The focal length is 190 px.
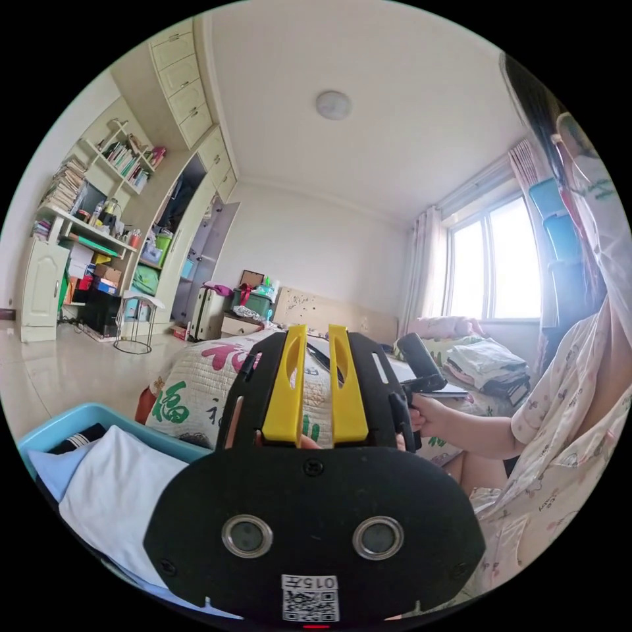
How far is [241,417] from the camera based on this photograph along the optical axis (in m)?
0.065

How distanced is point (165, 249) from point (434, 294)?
12.365 ft

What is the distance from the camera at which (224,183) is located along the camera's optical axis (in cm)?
237.7

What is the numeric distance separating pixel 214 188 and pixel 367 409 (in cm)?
348.7

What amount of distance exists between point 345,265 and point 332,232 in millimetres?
652

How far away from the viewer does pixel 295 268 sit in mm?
2932

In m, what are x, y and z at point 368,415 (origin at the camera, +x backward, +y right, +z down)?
(-0.067, 0.020, 0.037)

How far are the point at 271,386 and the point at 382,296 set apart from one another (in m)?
3.373

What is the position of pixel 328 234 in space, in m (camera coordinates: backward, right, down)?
(-3.048, 0.160, -1.545)

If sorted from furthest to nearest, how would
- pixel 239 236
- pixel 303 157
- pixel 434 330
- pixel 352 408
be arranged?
pixel 239 236, pixel 303 157, pixel 434 330, pixel 352 408

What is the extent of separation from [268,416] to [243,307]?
8.151 feet

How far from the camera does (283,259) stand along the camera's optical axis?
9.505 ft

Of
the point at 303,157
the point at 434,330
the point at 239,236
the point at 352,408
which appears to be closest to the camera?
the point at 352,408

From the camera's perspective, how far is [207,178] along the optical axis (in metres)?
1.908

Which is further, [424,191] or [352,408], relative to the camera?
[424,191]

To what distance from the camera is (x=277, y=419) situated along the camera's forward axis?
0.215ft

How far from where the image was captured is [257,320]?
2.286m

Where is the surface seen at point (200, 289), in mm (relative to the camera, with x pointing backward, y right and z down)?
(-2262, -1657, -457)

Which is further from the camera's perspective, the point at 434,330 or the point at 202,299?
the point at 202,299

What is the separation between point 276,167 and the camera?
2449mm

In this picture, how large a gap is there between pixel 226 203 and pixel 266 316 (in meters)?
2.354

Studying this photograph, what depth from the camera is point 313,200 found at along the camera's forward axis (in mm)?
3020

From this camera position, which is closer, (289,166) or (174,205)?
(174,205)
